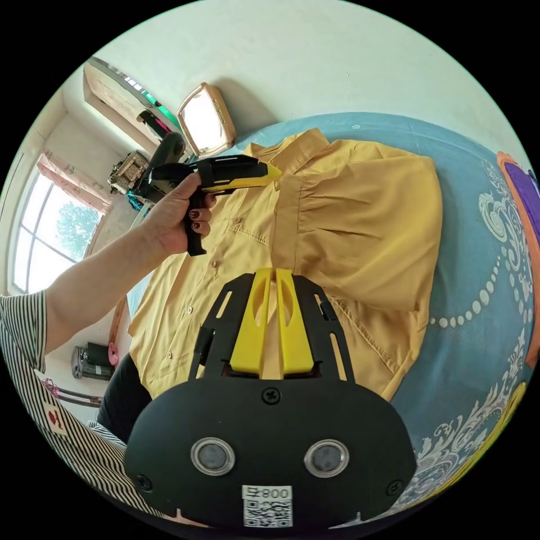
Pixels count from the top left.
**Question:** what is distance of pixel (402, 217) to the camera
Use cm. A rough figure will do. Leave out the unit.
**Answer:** 14

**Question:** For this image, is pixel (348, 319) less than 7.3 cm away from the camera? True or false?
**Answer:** false

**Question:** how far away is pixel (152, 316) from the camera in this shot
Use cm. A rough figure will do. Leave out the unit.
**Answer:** 32

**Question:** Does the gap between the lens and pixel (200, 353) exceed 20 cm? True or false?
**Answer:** false

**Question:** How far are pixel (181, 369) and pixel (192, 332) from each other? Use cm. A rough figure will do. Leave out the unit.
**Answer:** 7

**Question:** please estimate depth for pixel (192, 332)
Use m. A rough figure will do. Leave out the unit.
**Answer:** 0.23

